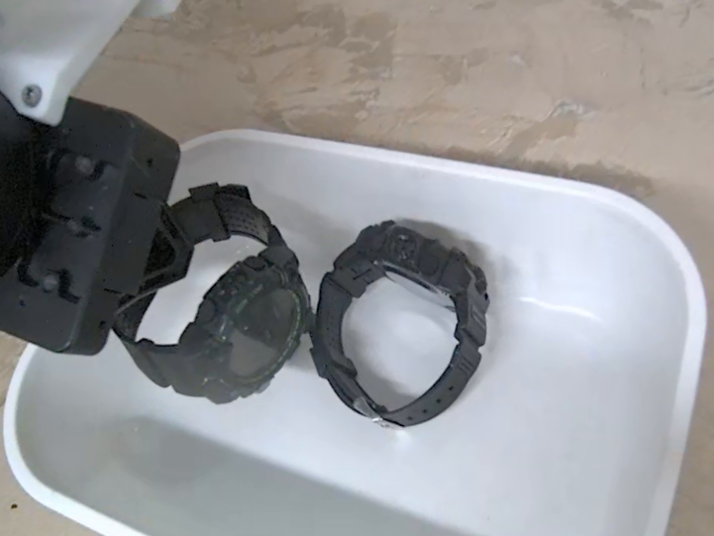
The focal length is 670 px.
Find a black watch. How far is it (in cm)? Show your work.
Location: (249, 327)
Endpoints: (177, 392), (265, 214)
Apparent size = √((265 − 177)² + (392 − 214)²) = 199 px
Physical size ≈ 7.0 cm
Depth = focal length × physical size ÷ apparent size = 670 × 7.0 ÷ 199 = 23.6 cm
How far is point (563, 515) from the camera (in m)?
0.26
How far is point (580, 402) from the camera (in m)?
0.28
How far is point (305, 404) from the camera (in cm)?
30.6
